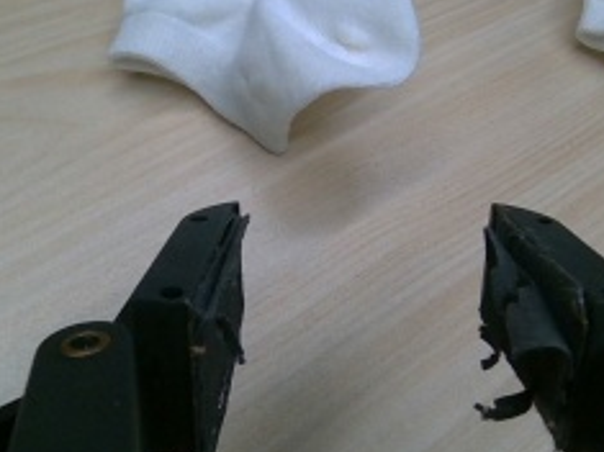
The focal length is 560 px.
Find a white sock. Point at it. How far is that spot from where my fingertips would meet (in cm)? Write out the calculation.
Where the fingertips would meet: pixel (366, 258), depth ≈ 11.4 cm
White sock: pixel (268, 19), depth ≈ 15.6 cm
Forward = object depth − fingertip depth = 15.6 − 11.4 = 4.2 cm
Right of the fingertips ≈ -2.4 cm
Down from the fingertips ≈ -6.4 cm
Distance = √(forward² + right² + down²) = √(4.2² + (-2.4)² + (-6.4)²) = 8.0 cm
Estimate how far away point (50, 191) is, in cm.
15.0
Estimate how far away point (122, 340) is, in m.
0.068
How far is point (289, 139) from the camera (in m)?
0.173
